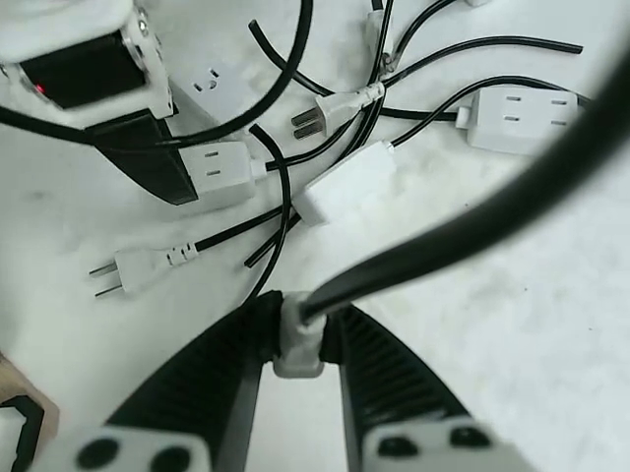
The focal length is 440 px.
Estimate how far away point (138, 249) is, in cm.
22.7
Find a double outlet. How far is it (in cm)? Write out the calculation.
Position in the image: (516, 116)
Edge pixels: (519, 153), (523, 87)
Apparent size = sqrt((523 - 519)**2 + (153 - 87)**2) = 66 px
True size ~ 3.3 cm
Depth = focal length * true size / apparent size = 440 * 3.3 / 66 = 22.0 cm
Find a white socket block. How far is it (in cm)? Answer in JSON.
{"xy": [345, 181], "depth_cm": 20.5}
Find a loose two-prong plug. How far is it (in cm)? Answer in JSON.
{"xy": [122, 271], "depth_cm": 22.0}
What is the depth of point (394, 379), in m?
0.095
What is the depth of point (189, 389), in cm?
9.0
